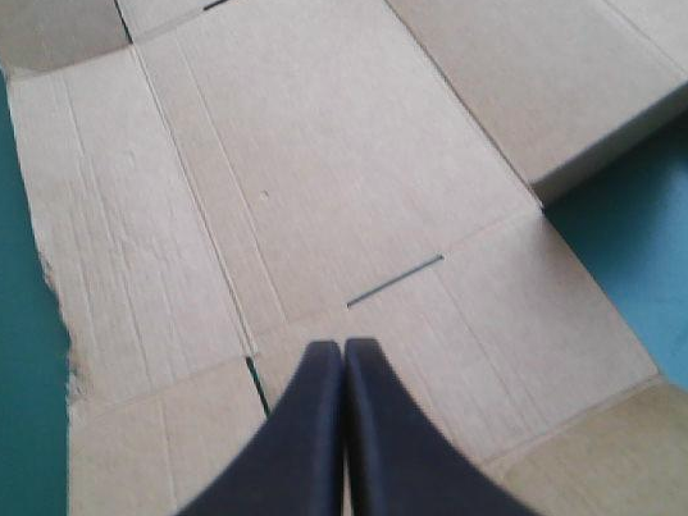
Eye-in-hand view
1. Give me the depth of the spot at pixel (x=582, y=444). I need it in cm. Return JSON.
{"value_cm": 28.8}
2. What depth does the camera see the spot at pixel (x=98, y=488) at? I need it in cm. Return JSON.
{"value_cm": 32.6}
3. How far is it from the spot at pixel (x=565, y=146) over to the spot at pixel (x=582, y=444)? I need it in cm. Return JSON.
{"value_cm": 16.1}
